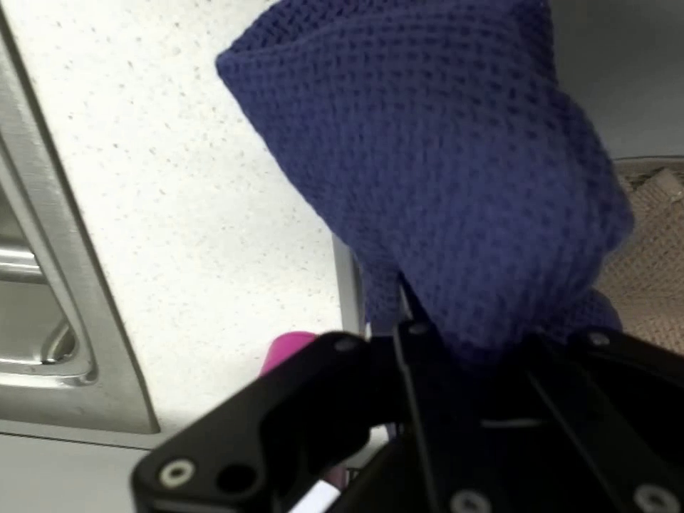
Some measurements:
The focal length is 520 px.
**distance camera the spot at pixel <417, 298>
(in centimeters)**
13.6 cm.

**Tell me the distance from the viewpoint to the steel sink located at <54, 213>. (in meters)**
0.339 m.

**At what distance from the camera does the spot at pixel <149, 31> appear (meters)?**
0.255 m.

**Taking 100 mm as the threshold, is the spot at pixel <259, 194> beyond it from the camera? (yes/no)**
Yes.

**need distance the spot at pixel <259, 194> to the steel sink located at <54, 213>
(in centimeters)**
14.0 cm.

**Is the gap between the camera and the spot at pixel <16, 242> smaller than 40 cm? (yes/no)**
No.

